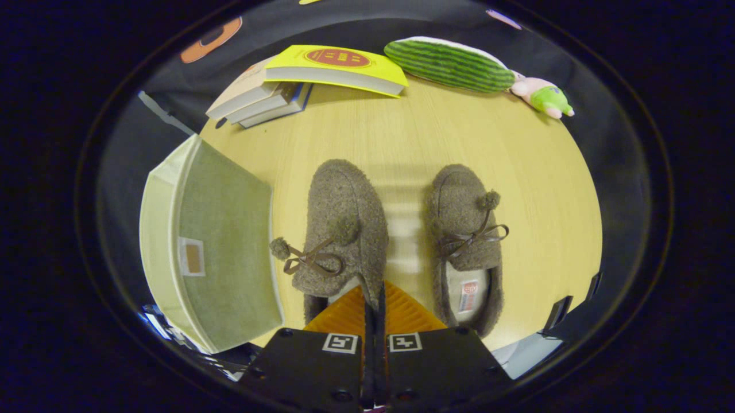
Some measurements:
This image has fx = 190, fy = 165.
Where along the depth axis is the spot at column 429, row 293, counting from the camera? Use a full sentence.
The spot at column 429, row 293 is at a depth of 21.3 centimeters.
Straight-line distance, the spot at column 429, row 293 to the spot at column 269, row 312? Use a full sentence.
The straight-line distance between the spot at column 429, row 293 and the spot at column 269, row 312 is 22.4 centimeters.
Between the spot at column 224, row 236 and the spot at column 255, row 264, which is nearer the lens? Use a full sentence.
Measured from the camera, the closer of the spot at column 255, row 264 and the spot at column 224, row 236 is the spot at column 224, row 236.
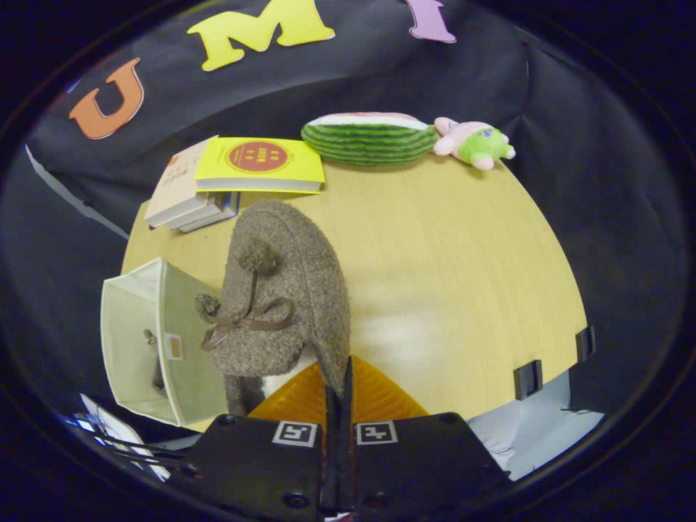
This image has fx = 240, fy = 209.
Where along the depth axis is the spot at column 458, row 383, counting from the camera? Use a full sentence.
The spot at column 458, row 383 is at a depth of 29.0 centimeters.
Straight-line distance, the spot at column 402, row 369 to the spot at column 417, row 396? Use a full sentence.
The straight-line distance between the spot at column 402, row 369 and the spot at column 417, row 396 is 5.7 centimeters.
Between the spot at column 417, row 396 and the spot at column 502, row 311, which is nearer the lens? Use a full sentence.
Measured from the camera, the closer of the spot at column 502, row 311 and the spot at column 417, row 396 is the spot at column 417, row 396.
